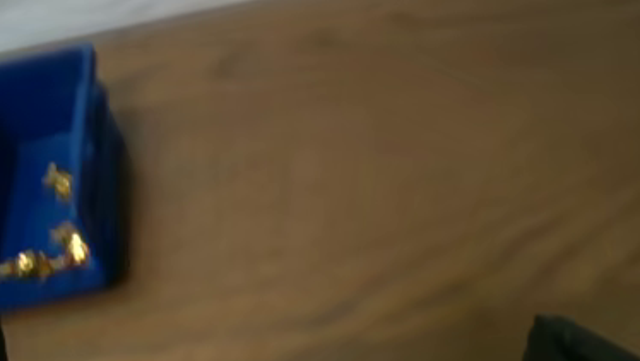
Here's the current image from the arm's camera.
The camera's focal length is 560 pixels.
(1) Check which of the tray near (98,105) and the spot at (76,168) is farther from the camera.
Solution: The tray near (98,105).
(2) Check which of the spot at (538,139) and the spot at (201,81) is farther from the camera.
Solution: The spot at (201,81).
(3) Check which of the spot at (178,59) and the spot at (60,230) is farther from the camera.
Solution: The spot at (178,59).
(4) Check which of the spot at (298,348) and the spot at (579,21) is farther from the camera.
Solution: The spot at (579,21).
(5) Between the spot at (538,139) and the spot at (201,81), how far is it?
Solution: Approximately 27.7 cm.
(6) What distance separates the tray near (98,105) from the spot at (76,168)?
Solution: Approximately 8.1 cm.
